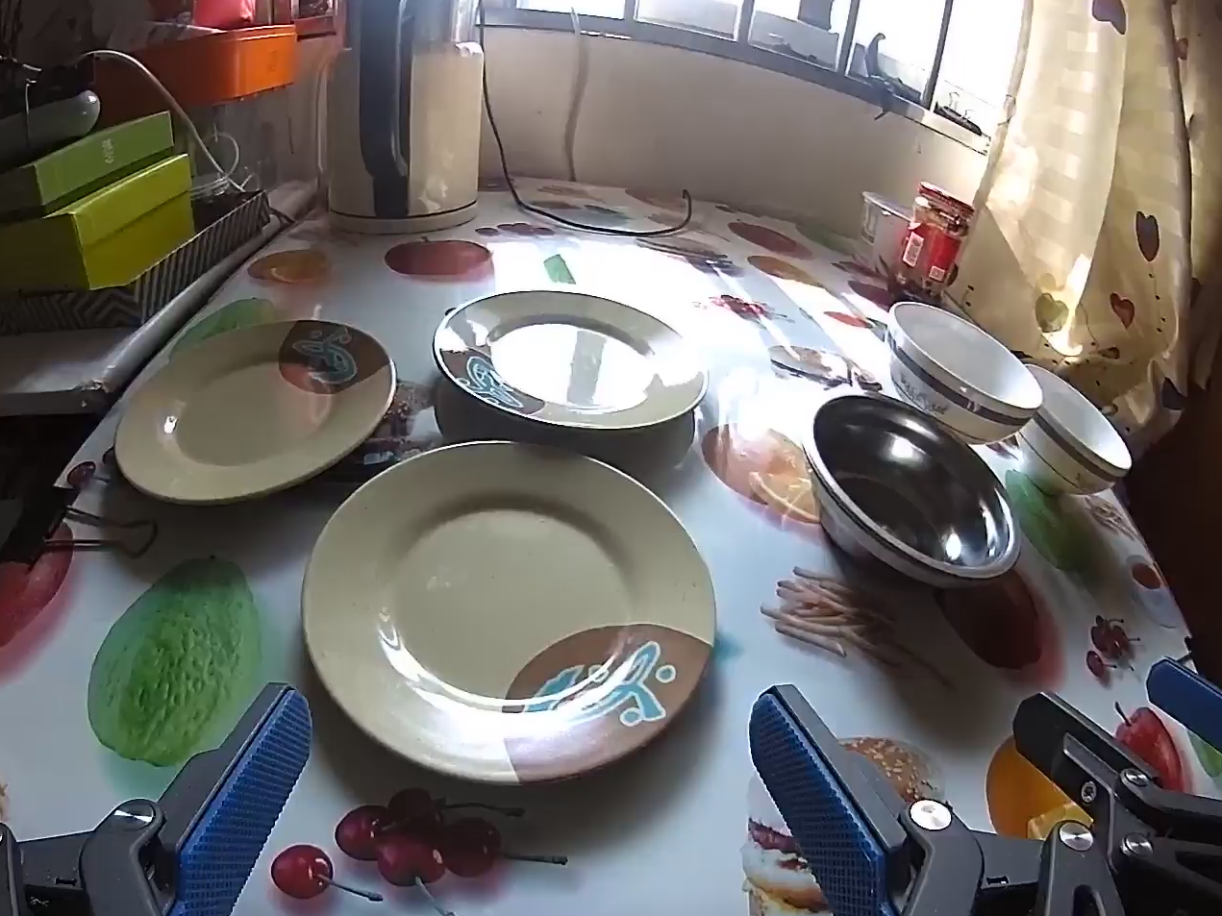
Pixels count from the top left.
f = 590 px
1. After exchanging the two side halves of this picture, would the left half contain the electric kettle?
a) yes
b) no
b
2. Suppose the planner flips the frame vertically. Which side, left or right, holds the electric kettle?
a) right
b) left
b
3. Which way should the gripper drift, left or right, to bump into the steel bowl at (905, 494)?
a) right
b) left
a
